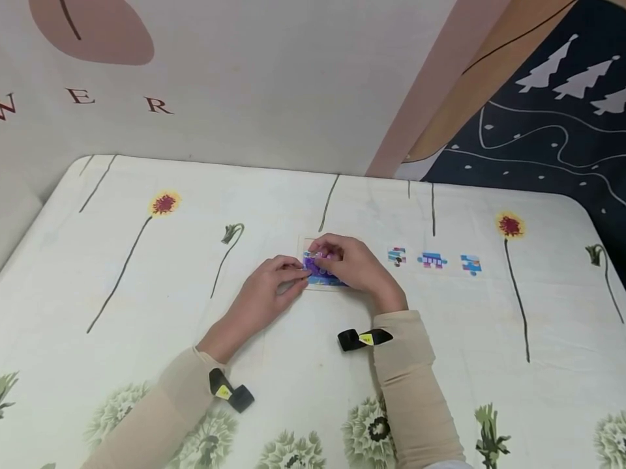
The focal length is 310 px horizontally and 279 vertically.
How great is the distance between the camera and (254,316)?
404 mm

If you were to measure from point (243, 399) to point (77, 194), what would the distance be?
0.488m

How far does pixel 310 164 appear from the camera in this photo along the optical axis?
0.581 meters

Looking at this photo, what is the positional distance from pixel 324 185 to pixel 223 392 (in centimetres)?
41.5

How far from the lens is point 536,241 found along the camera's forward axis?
560mm

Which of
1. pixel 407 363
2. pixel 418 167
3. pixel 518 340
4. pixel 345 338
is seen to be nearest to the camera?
pixel 407 363

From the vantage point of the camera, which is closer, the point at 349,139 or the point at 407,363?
the point at 407,363

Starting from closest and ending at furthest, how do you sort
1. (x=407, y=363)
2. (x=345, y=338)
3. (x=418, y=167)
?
(x=407, y=363) < (x=345, y=338) < (x=418, y=167)

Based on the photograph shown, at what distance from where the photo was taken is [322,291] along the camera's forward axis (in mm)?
492

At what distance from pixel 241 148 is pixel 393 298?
0.381m

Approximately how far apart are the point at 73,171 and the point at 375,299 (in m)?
0.608

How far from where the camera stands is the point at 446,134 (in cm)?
51.0

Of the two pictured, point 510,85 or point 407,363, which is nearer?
point 407,363

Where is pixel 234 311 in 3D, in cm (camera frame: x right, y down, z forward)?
(-10.6, 11.5, 40.8)

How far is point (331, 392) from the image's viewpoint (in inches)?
16.29

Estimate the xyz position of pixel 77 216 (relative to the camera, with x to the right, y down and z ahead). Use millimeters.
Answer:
(-412, -34, 513)

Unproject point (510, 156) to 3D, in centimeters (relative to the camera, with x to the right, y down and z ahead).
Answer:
(33.8, -14.9, 54.9)

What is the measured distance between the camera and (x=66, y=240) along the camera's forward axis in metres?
0.487

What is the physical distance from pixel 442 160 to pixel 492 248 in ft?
0.628

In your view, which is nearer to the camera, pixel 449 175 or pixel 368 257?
pixel 368 257

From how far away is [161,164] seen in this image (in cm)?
59.4

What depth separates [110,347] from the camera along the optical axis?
1.367 feet

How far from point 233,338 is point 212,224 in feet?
0.765
